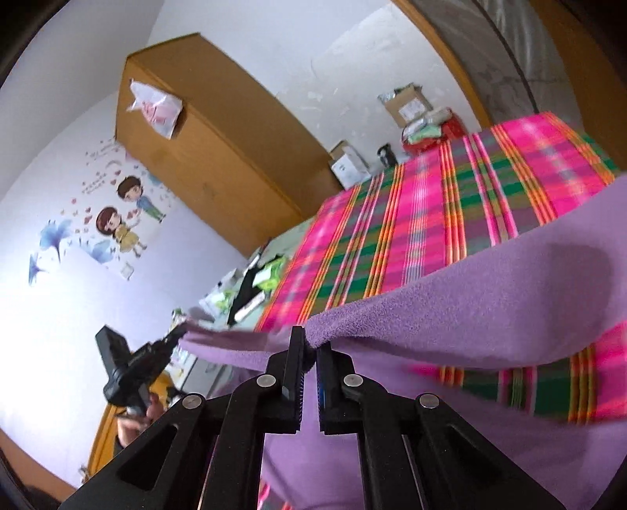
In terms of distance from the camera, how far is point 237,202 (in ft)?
4.328

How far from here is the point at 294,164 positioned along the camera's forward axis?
1.226 m

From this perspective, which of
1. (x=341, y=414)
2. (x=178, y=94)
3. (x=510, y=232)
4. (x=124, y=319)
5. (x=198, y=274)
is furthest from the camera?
(x=198, y=274)

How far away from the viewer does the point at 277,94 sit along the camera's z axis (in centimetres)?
121.6

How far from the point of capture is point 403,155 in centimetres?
126.1

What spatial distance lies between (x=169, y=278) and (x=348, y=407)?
1.704 m

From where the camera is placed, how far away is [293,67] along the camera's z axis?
1.027m

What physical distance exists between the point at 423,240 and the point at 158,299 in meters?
1.605

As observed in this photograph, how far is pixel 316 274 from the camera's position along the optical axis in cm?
50.9

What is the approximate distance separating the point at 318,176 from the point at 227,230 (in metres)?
0.739

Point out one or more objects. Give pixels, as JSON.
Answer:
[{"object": "purple fleece garment", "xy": [490, 283]}]

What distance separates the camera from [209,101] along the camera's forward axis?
922 mm

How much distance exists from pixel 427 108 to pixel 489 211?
0.975 meters

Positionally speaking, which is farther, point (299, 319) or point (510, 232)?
point (299, 319)

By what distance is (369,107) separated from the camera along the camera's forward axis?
3.600ft

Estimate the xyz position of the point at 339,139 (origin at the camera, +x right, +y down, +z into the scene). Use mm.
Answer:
(170, -805, 1348)

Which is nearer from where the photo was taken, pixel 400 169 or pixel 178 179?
pixel 400 169

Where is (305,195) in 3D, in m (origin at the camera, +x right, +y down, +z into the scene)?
(-0.035, -0.395, 1.247)
